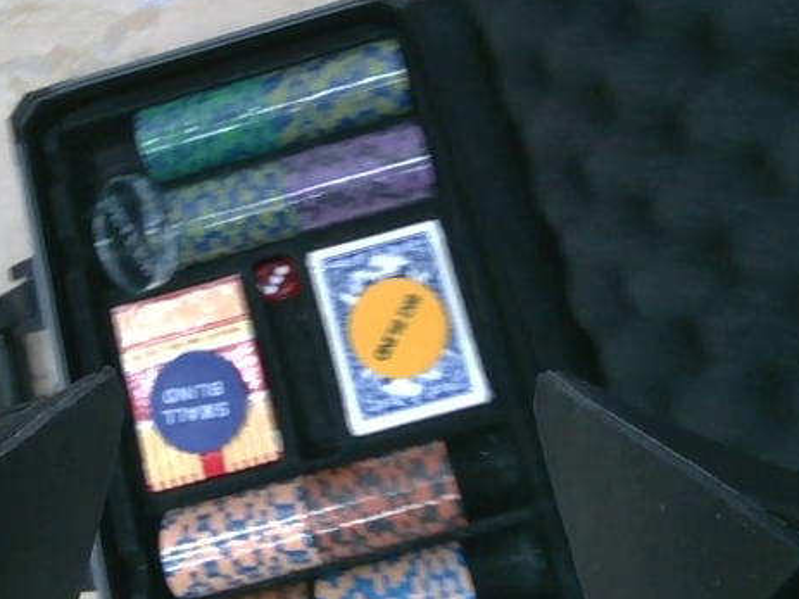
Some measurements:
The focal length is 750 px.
- Confirm or deny: the blue round button at (197, 396) is wider than 1 in. (Y/N)
- Y
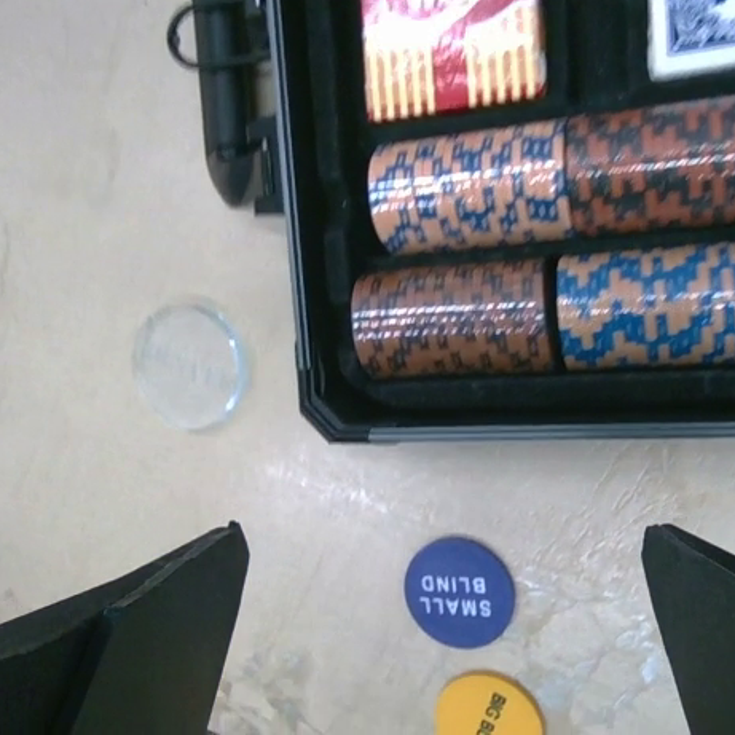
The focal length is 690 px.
- Confirm or deny: the blue button at (459, 582) is wider than 0.9 in. (Y/N)
- Y
